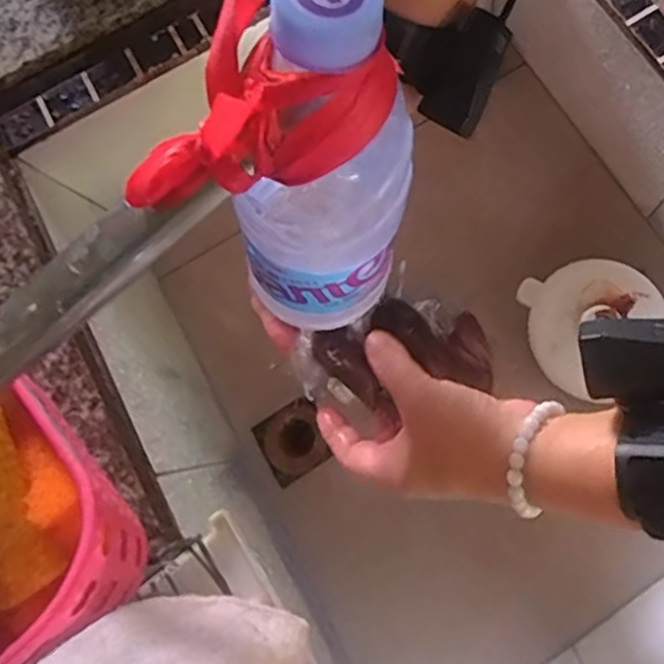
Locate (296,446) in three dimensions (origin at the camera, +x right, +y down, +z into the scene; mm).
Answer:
(-29, 105, 679)

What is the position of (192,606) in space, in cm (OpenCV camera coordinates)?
(-4.8, 9.8, 27.6)

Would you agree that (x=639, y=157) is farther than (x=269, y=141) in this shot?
Yes

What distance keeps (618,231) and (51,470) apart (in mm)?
533

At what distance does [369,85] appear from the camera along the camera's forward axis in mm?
187

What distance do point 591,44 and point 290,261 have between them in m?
0.435

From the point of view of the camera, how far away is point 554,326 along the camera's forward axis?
59.9 cm

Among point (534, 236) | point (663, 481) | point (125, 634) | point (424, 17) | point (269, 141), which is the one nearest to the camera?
point (269, 141)

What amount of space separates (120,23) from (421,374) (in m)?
0.416

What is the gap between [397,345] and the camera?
1.280 feet

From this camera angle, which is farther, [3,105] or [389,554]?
[389,554]

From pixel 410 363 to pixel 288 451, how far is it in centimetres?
32.3

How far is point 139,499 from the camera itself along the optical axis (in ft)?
1.563

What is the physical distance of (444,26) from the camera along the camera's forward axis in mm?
356

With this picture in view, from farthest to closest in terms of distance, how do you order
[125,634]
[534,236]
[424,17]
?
[534,236]
[424,17]
[125,634]

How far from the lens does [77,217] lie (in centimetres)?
66.0

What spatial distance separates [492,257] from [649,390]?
1.278 ft

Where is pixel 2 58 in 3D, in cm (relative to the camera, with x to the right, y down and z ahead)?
(-27.2, -23.3, 56.6)

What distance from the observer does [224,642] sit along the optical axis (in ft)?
0.862

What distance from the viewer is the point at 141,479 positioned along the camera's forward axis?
48.3 cm

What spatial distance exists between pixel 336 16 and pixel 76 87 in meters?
0.459

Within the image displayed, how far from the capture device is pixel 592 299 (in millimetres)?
595
